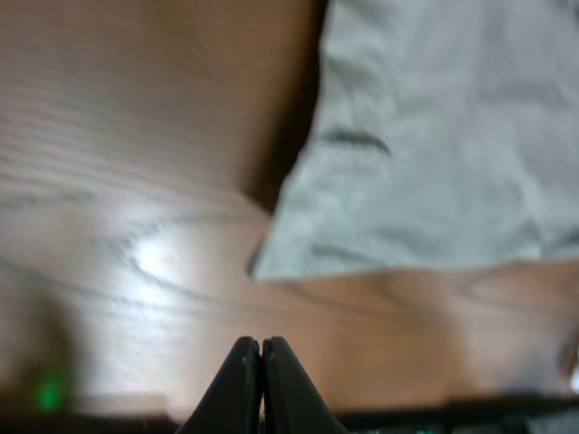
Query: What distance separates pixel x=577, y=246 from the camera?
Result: ~40.6 cm.
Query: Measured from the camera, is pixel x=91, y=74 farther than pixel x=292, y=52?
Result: No.
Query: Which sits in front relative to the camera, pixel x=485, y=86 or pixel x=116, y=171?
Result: Pixel x=116, y=171.
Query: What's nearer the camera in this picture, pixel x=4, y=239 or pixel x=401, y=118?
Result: Pixel x=4, y=239.
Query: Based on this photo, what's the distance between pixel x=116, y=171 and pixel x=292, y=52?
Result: ~12.3 cm.
